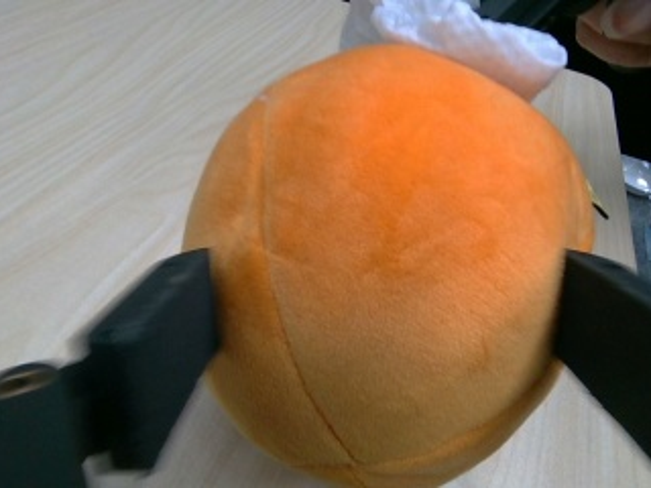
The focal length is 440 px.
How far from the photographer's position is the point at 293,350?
0.262 ft

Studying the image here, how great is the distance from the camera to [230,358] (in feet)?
0.285

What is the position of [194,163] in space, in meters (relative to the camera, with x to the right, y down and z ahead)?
(-0.071, -0.044, 0.243)

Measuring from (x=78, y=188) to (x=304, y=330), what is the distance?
0.187 m

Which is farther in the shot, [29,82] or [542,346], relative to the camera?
[29,82]

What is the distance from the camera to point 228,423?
0.500ft

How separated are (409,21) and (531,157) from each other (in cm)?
6.2

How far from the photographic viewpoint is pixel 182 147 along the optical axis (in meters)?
0.250

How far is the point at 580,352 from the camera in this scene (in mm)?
83

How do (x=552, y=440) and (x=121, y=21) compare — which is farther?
(x=121, y=21)

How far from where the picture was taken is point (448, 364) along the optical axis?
0.087 meters

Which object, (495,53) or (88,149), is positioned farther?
(88,149)

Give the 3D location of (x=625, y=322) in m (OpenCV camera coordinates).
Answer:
(0.050, 0.013, 0.071)

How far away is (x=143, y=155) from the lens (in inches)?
9.52

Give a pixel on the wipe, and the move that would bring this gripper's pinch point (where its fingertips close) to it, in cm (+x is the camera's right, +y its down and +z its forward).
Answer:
(462,33), offset (2.3, -6.5, 0.5)

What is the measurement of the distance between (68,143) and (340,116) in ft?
0.694

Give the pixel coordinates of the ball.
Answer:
(381,253)

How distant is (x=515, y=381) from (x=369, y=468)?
3.3cm

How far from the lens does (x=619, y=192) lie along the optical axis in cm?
27.9
